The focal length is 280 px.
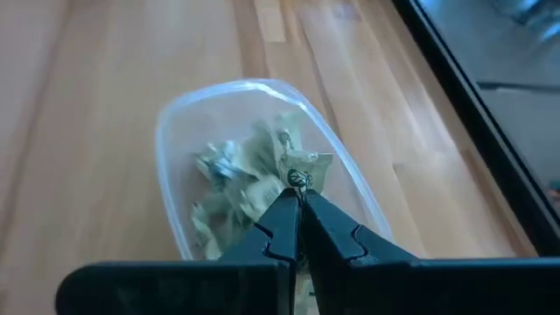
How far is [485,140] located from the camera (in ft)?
0.833

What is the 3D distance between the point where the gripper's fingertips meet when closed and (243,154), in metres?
0.064

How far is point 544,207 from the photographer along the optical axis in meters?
0.217

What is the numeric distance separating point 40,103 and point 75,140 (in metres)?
0.039

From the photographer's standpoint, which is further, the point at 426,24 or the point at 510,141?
the point at 426,24

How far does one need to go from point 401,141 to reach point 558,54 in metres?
2.894

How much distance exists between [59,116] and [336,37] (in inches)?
10.04

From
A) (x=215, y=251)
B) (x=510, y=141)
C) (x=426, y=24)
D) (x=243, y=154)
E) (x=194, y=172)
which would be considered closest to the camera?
(x=215, y=251)

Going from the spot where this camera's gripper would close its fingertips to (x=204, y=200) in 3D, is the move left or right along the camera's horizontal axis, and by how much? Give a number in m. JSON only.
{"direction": "left", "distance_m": 0.052}

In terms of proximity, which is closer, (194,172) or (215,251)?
(215,251)

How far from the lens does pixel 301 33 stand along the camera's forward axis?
28.9cm

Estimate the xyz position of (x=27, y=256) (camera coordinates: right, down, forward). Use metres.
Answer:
(-0.128, 0.052, 0.145)

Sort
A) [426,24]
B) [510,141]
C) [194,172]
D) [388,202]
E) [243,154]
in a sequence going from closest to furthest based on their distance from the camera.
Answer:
[243,154]
[194,172]
[388,202]
[510,141]
[426,24]

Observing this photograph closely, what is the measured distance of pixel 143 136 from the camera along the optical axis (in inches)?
7.60

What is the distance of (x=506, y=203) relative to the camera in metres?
0.233

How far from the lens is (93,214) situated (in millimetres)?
162

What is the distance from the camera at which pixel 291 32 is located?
0.286 metres

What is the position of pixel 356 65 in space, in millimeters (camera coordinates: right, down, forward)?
(78, -91, 283)

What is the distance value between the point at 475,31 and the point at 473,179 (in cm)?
245.3

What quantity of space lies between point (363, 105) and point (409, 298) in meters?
0.233

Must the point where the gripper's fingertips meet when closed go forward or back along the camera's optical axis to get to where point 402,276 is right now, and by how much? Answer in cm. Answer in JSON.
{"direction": "back", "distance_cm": 6.8}

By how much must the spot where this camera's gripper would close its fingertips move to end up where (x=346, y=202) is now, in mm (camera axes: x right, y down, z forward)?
(37, 14, 92)

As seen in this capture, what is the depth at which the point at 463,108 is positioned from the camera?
0.900ft

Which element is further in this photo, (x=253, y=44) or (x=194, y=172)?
(x=253, y=44)

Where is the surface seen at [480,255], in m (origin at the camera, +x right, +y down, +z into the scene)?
(0.146, 0.071, 0.202)

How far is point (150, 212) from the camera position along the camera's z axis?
0.169 m

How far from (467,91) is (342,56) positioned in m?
0.125
